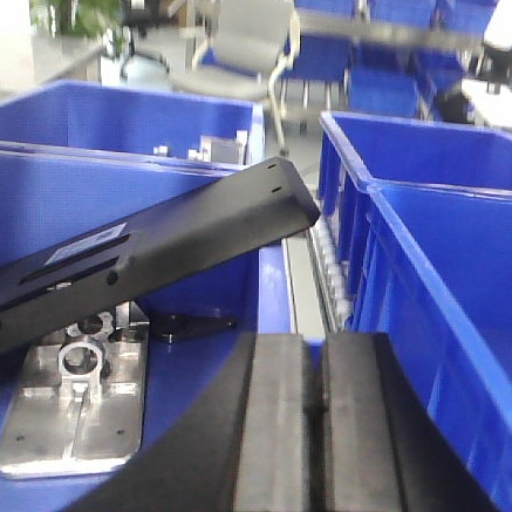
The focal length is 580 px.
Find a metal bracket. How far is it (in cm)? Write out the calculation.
Pixel: (70, 405)
Edge pixels: (18, 388), (144, 393)
Size in the image = sqrt((144 - 18)**2 + (393 - 388)**2) = 126 px
Physical size ~ 9.8 cm
Depth = focal length * physical size / size in the image = 580 * 9.8 / 126 = 45.1 cm
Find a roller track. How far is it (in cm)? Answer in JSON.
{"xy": [335, 272], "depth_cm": 78.9}
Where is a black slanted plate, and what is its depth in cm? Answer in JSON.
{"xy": [140, 248], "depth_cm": 42.5}
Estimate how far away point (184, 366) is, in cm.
52.3
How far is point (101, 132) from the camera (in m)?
0.913
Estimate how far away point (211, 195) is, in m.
0.503
